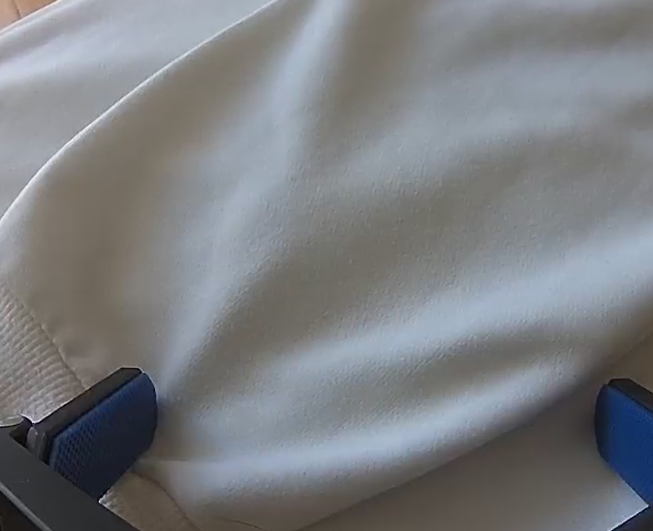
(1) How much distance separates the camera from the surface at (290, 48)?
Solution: I'd estimate 7.4 inches.
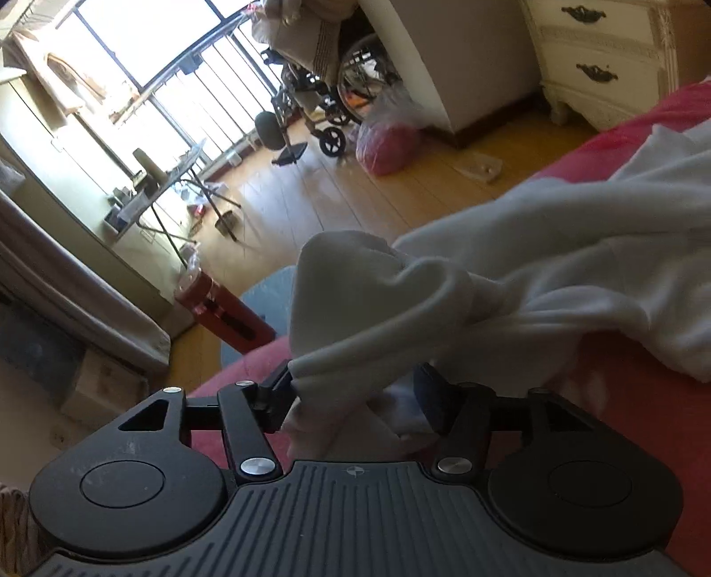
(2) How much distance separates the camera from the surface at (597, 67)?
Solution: I'd estimate 22.7 inches.
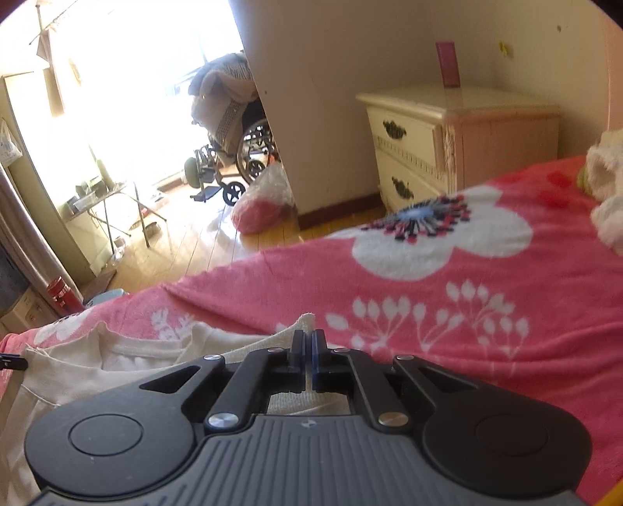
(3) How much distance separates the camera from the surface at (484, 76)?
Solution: I'd estimate 28.6 inches.
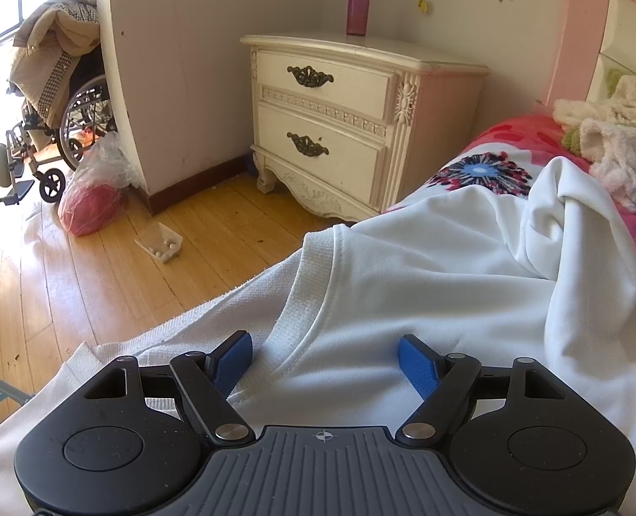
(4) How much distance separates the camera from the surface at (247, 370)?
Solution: I'd estimate 5.2 inches.
